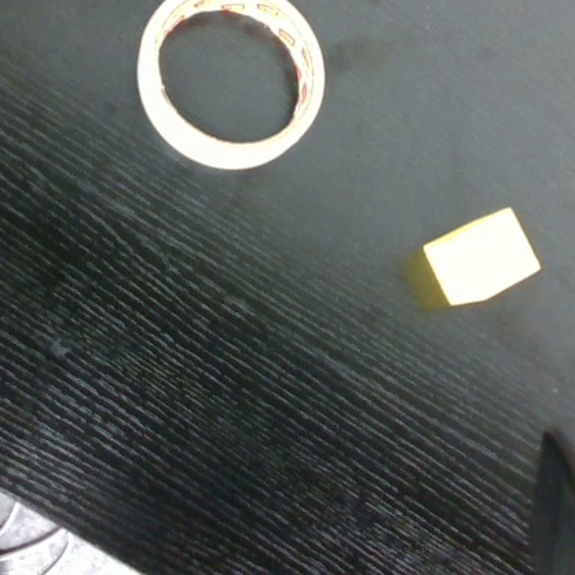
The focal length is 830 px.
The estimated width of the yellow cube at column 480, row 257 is 39 millimeters.
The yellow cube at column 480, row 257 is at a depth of 420 millimeters.
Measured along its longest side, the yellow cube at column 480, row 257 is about 66 millimeters.
